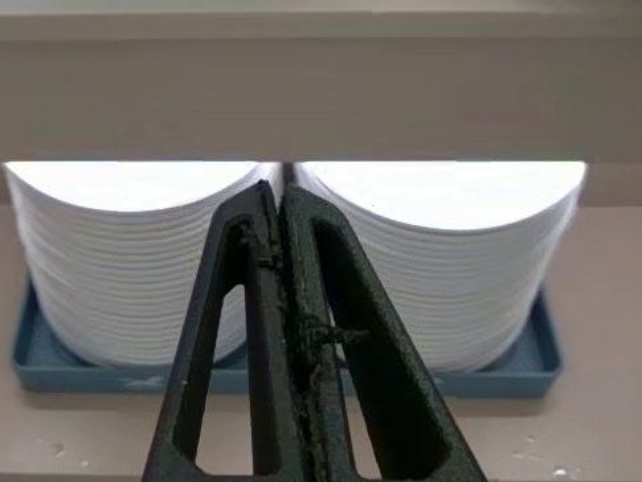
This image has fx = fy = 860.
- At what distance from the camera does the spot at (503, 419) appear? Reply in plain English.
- Along the camera's viewing axis, the spot at (503, 419) is 0.853 metres out.
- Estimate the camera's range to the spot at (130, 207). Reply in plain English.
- The estimated depth of the spot at (130, 207) from the camera is 0.666 metres.
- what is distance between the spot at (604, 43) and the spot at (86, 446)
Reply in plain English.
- Measured in 3D, the distance from the spot at (604, 43) to the spot at (86, 446) is 0.584 metres.
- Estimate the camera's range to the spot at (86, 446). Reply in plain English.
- The z-distance from the camera to the spot at (86, 446) is 0.795 metres.
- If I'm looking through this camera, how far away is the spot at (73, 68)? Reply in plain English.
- From the lens, the spot at (73, 68) is about 0.418 metres away.
